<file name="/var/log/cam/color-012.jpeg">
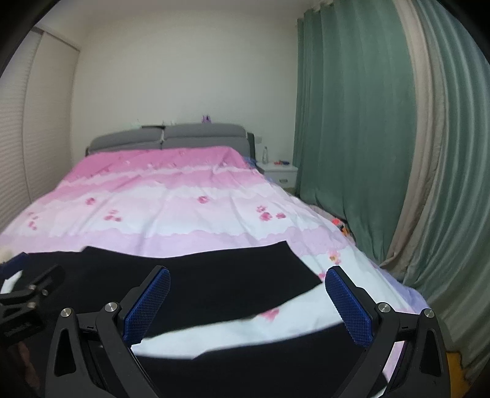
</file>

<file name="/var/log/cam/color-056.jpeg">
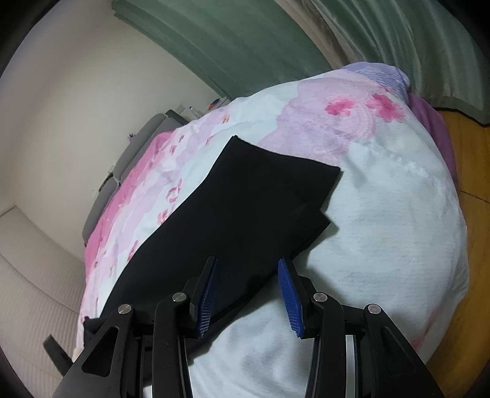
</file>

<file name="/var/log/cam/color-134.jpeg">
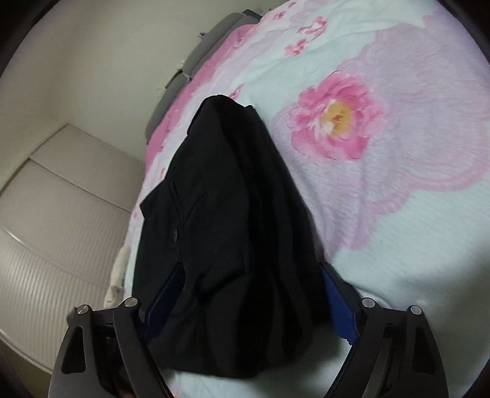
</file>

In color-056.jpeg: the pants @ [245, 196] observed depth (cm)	18.5
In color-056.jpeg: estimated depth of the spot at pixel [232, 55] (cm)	119.5
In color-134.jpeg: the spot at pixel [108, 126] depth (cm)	189.5
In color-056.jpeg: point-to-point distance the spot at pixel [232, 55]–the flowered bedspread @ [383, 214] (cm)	172.4
